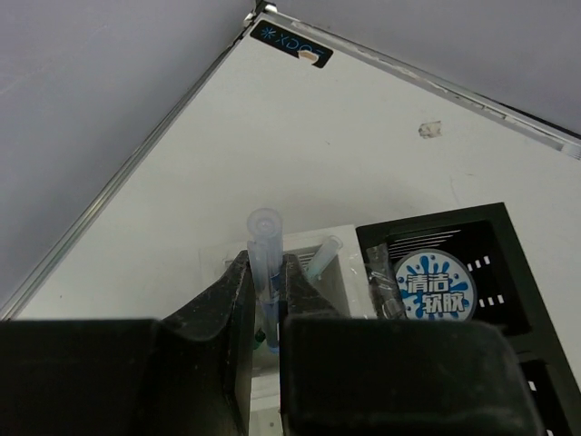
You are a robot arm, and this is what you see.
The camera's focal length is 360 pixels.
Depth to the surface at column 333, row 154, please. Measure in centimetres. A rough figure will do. 41 centimetres.
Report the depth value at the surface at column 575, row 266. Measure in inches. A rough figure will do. 14 inches.
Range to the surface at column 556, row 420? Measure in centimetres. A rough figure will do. 21 centimetres.
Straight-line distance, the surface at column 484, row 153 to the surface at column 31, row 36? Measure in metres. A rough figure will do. 0.46 metres.
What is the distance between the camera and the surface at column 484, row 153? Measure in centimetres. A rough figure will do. 41 centimetres.
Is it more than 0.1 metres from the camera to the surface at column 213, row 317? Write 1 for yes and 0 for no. 0
